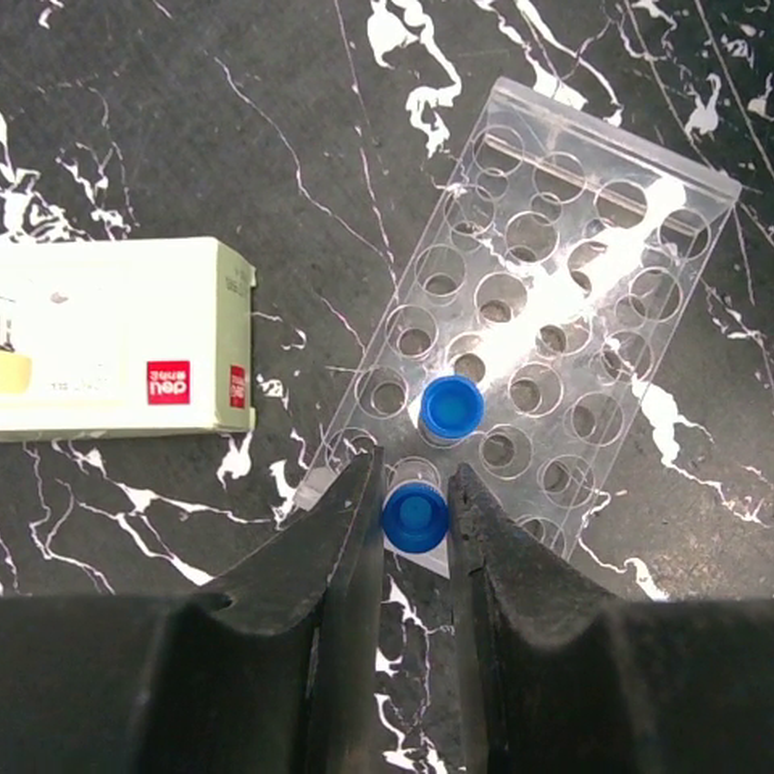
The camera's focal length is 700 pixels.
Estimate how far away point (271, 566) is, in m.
0.091
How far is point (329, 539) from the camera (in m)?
0.101
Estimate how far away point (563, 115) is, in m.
0.222
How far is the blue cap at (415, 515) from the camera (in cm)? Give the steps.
Physical size ≈ 1.3 cm
Edge pixels: (415, 482), (415, 552)
Size in the image = 552 - 482 = 70 px
Depth = focal length × physical size / size in the image = 700 × 1.3 / 70 = 13.0 cm
